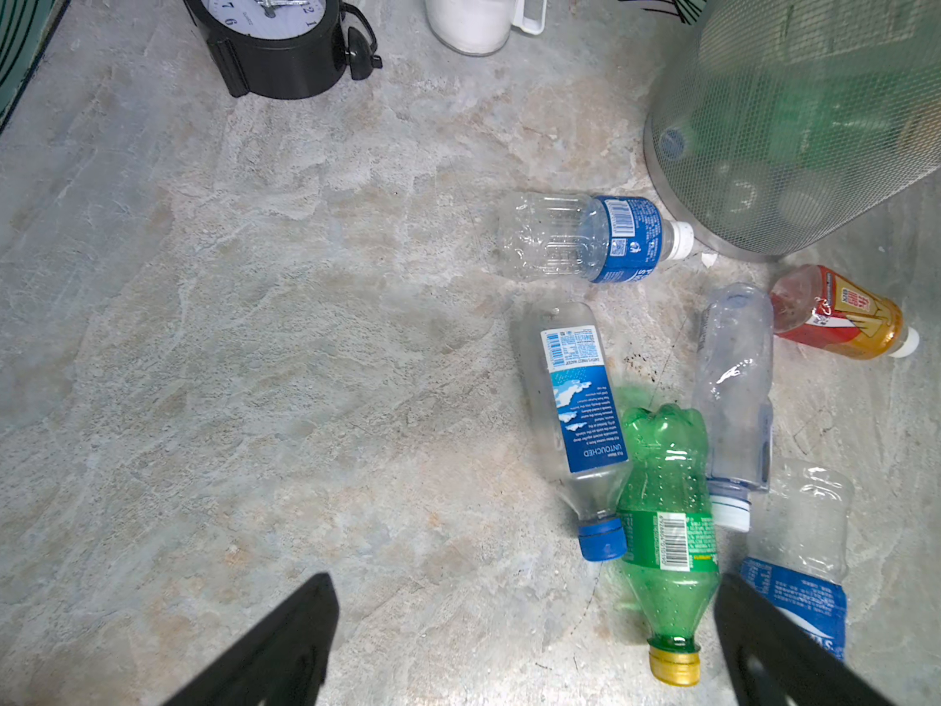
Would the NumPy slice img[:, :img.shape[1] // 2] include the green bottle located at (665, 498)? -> no
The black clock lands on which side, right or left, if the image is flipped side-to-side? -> right
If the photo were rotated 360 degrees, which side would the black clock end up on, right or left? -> left
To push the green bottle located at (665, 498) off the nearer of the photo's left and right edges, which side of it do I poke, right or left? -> left
